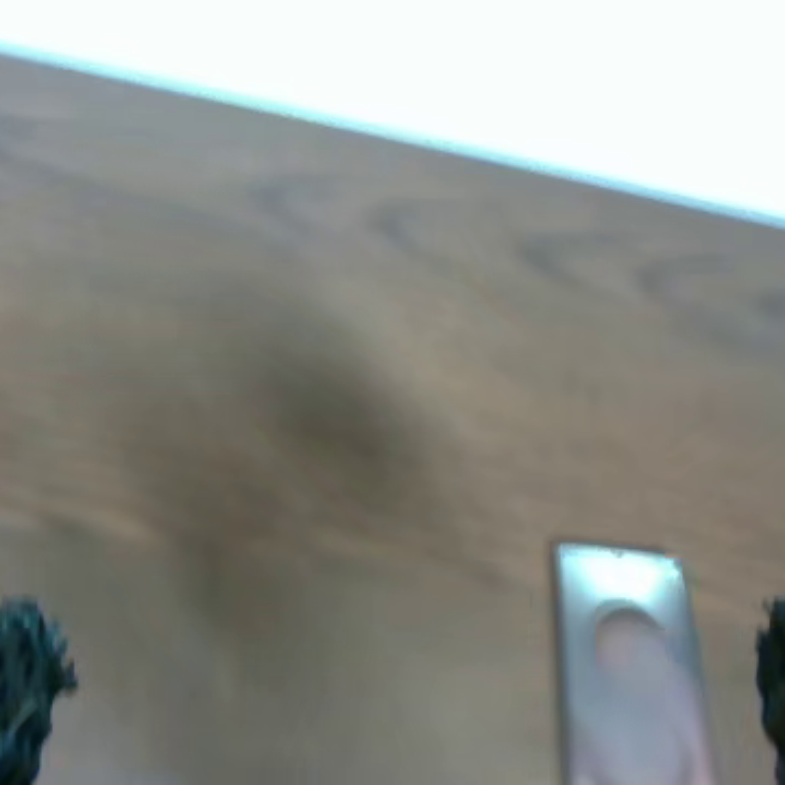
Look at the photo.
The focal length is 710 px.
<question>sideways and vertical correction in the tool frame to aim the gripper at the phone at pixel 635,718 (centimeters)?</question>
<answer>Right by 12.2 centimeters; down by 22.9 centimeters</answer>
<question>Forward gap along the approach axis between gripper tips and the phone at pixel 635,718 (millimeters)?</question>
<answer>174 millimeters</answer>
